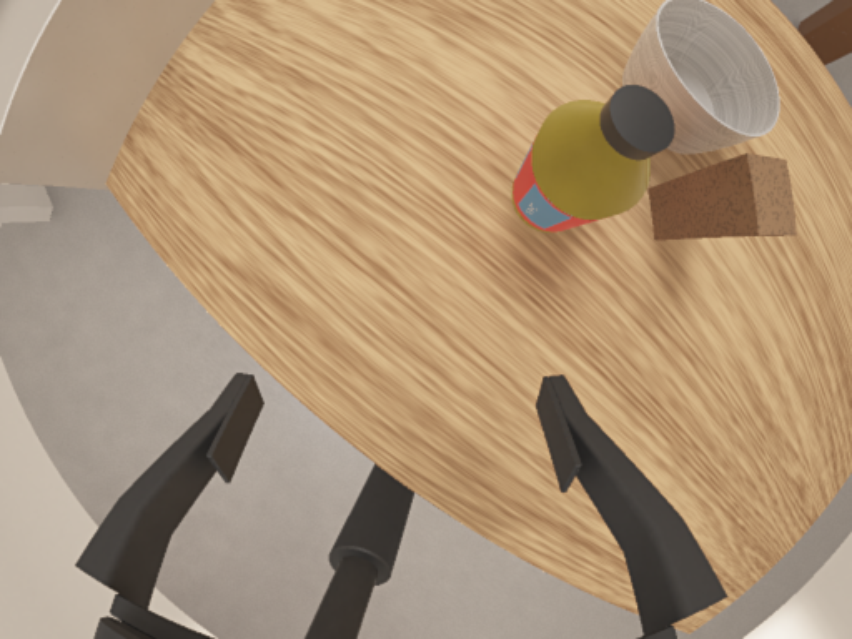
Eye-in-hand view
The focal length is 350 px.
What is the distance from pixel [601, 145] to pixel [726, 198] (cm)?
13.3 cm

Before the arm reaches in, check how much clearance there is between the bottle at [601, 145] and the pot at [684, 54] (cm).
9.0 cm

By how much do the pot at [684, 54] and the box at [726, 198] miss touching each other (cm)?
3.1 cm

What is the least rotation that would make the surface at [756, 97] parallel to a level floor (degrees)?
88 degrees

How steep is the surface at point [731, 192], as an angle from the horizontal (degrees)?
90 degrees

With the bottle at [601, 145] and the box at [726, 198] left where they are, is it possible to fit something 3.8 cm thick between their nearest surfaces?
yes

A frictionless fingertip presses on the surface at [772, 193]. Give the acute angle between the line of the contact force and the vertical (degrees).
0 degrees

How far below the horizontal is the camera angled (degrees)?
77 degrees

